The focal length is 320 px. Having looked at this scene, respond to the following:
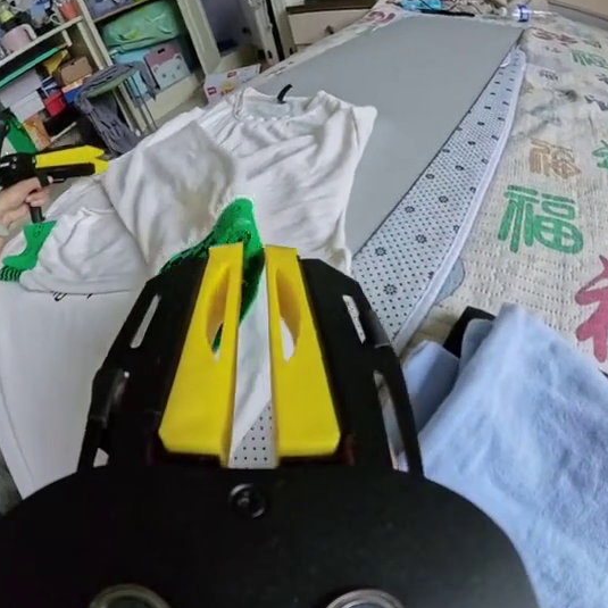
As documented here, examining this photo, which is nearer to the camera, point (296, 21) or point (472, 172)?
point (472, 172)

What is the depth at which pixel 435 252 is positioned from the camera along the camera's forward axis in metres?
0.359

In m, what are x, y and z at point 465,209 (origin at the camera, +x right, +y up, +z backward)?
(0.216, 0.115, -0.388)

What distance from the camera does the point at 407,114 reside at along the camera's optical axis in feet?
1.753

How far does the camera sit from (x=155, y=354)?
0.075 m

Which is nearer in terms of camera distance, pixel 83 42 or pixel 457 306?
pixel 457 306

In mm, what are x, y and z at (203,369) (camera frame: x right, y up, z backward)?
(-23, -16, -74)

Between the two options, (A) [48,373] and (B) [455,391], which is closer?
(B) [455,391]

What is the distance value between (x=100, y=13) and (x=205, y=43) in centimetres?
97.2

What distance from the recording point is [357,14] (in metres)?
1.443

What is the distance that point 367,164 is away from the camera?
46.3 cm

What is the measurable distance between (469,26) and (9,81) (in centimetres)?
297.2

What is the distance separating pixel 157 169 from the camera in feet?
1.826

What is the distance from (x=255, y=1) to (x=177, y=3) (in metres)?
0.743

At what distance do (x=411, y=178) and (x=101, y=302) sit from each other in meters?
0.470

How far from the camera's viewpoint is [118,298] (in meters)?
0.379

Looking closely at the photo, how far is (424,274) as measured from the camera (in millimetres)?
347

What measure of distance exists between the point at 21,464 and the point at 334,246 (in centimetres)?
46.0

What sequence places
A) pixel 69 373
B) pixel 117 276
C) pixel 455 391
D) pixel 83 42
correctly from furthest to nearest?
pixel 83 42 > pixel 117 276 > pixel 69 373 > pixel 455 391

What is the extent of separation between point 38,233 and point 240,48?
3.240 meters

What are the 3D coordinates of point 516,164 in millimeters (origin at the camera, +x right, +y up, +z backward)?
(351, 205, -430)

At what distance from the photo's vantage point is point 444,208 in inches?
15.50

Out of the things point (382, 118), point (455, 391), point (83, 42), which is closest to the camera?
point (455, 391)
